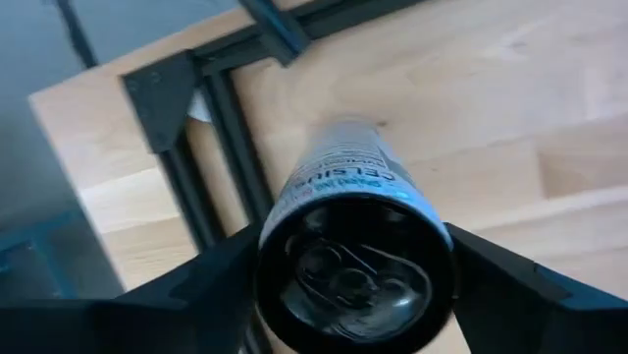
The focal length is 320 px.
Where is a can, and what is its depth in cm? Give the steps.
Location: (356, 273)
Edge pixels: (261, 235), (448, 235)
Size in pixels = 448 - 261 = 187 px
Actual size: about 4.7 cm
Depth = focal length * actual size / size in pixels = 320 * 4.7 / 187 = 8.0 cm
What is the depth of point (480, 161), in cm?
22.0
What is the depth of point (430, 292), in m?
0.08
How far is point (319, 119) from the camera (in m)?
0.24
